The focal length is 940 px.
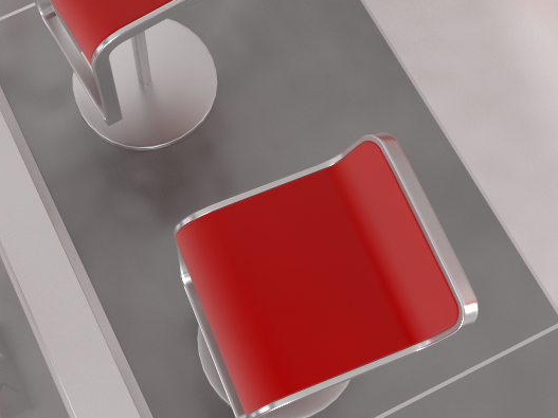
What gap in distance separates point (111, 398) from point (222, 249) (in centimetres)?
44

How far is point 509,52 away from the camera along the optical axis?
2792mm

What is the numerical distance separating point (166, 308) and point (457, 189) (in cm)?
87

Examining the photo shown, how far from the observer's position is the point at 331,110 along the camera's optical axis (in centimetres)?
270

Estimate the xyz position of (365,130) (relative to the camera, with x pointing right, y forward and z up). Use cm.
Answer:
(24, 269, 22)

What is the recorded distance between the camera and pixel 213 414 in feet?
7.98

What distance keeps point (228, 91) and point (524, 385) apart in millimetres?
1120

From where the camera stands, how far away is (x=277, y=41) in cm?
275

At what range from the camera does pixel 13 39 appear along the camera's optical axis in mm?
2699

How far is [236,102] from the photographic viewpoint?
8.82ft

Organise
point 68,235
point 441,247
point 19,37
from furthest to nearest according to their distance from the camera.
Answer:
point 19,37 > point 68,235 > point 441,247

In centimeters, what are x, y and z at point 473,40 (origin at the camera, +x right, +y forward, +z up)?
(56, 280, 49)

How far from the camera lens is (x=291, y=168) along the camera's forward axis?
2.64 m

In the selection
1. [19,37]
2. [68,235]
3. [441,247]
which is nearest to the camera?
[441,247]

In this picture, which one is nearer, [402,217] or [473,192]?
[402,217]

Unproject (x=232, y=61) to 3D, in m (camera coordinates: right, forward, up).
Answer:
(-0.14, 2.73, 0.43)

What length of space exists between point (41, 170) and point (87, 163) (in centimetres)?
13

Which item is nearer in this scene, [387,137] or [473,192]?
[387,137]

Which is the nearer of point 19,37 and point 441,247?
point 441,247

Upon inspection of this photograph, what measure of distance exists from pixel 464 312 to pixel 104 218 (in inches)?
47.1

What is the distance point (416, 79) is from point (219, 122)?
0.58 metres

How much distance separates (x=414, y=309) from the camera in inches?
69.7

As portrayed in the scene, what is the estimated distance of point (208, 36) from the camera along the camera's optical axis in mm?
2745
